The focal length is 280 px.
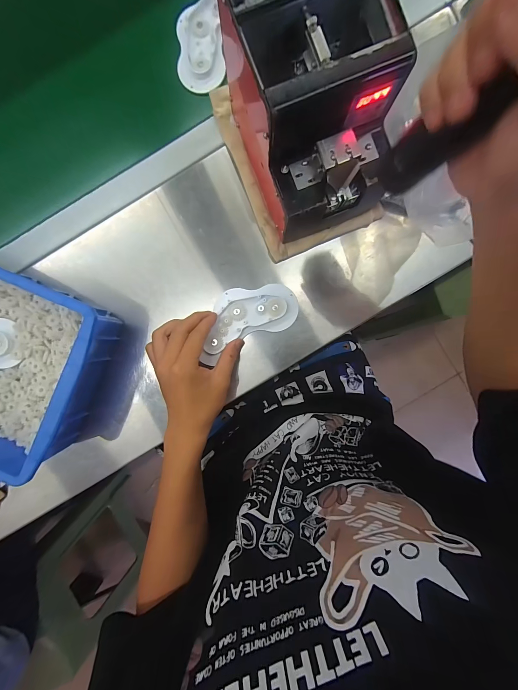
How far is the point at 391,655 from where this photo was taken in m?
0.166

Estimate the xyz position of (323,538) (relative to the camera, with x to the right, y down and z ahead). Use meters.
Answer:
(0.060, 0.180, 0.255)

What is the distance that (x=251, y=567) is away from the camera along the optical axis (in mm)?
245

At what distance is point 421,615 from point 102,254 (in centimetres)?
48.5

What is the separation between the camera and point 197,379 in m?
0.305

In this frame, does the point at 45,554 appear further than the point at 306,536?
Yes

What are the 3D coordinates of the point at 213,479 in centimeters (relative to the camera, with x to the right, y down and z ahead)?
(-7.8, 23.2, 47.4)

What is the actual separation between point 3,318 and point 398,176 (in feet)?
1.543

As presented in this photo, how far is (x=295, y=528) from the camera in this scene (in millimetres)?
279

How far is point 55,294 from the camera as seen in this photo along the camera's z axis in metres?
0.286

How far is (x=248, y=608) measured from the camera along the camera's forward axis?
0.703ft

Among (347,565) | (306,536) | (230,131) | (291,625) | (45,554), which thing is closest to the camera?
(291,625)

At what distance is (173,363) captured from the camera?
302 millimetres

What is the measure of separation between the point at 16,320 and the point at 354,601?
18.06 inches

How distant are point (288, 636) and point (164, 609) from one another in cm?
20.9

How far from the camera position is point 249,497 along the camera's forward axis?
0.308 m

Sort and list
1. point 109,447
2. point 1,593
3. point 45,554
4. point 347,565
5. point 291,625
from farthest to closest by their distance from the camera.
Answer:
point 109,447, point 45,554, point 1,593, point 347,565, point 291,625

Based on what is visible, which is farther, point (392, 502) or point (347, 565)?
point (392, 502)

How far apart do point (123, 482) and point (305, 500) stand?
105.8 cm

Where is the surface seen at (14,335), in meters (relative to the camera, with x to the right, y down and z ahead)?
(-0.306, -0.011, 0.344)

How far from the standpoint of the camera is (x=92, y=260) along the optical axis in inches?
15.01

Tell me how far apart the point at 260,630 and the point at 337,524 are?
106 mm

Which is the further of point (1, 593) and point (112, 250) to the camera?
point (1, 593)
